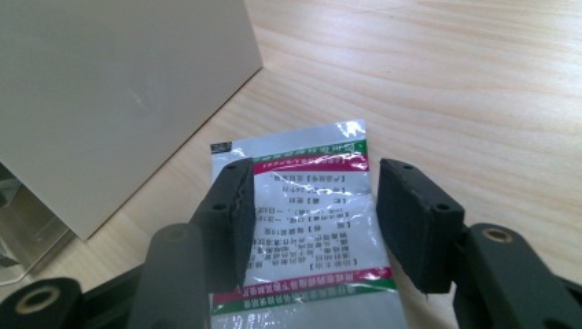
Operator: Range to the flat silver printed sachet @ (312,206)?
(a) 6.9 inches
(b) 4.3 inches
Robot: b
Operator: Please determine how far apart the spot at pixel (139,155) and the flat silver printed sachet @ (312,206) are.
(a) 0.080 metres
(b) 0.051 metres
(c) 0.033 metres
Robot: a
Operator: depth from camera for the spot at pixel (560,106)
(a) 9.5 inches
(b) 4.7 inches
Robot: b
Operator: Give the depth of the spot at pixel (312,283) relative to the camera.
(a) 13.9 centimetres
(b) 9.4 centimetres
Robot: b
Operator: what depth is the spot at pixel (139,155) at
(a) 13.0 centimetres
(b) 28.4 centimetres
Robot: a
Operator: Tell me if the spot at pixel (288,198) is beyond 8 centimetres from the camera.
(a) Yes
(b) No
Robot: a
